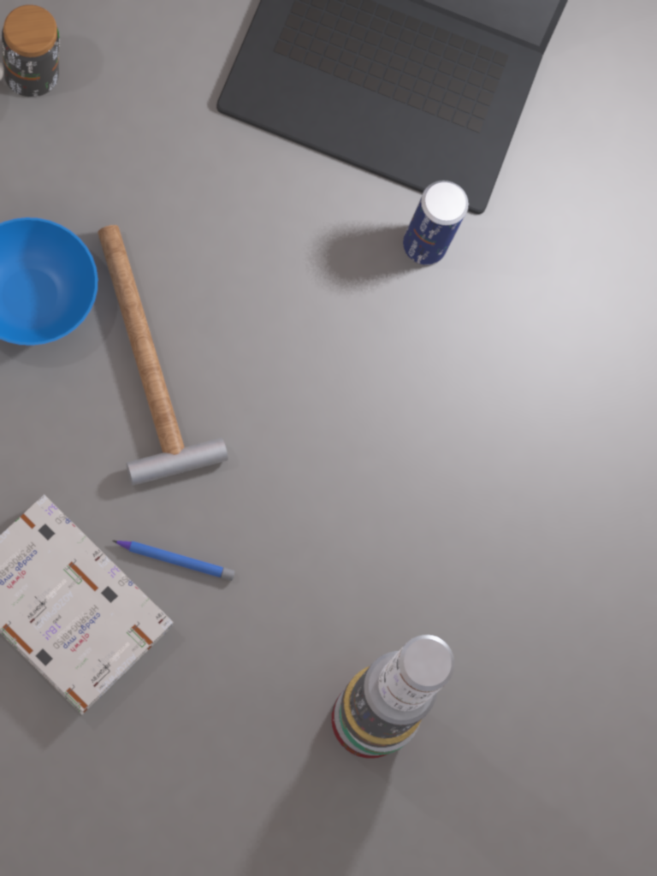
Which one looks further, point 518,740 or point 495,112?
point 495,112

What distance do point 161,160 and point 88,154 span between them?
0.09m

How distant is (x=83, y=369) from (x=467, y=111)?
0.56 m

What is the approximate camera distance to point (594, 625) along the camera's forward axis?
2.29 metres

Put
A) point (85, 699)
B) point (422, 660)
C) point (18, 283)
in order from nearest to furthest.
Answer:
point (422, 660), point (85, 699), point (18, 283)

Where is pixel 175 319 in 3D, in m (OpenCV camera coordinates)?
(-0.175, -0.135, 2.331)

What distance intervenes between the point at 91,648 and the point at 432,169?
2.292ft

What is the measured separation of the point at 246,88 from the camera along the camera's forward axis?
2409mm

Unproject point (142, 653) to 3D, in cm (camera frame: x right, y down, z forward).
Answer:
(-20.3, 23.4, 222.0)

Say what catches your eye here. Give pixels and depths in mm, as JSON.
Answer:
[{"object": "jar", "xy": [30, 50], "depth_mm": 2273}, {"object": "bowl", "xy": [43, 281], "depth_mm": 2319}]

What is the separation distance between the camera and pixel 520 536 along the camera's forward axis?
231.3cm

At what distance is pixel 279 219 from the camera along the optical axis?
238.2 centimetres

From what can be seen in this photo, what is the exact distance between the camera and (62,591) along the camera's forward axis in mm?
2200

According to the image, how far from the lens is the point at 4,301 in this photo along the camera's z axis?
2.31 metres

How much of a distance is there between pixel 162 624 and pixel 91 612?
0.257 ft

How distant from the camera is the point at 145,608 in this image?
220.7 centimetres

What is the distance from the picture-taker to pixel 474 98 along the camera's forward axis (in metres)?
2.44

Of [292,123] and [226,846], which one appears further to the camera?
[292,123]
